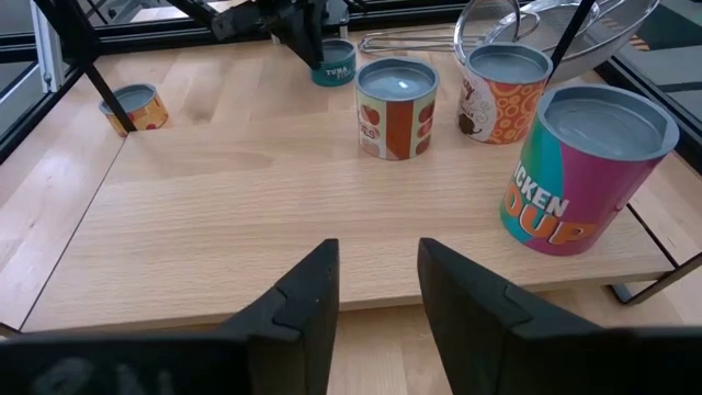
> In this image, would the green-and-red labelled can at (398, 80) be right or left of the red-patterned can at (508, 69)?
left
> Is the green-and-red labelled can at (398, 80) narrow enough for a parallel gripper with a 3 cm stroke? Write 1 for yes and 0 for no.
0
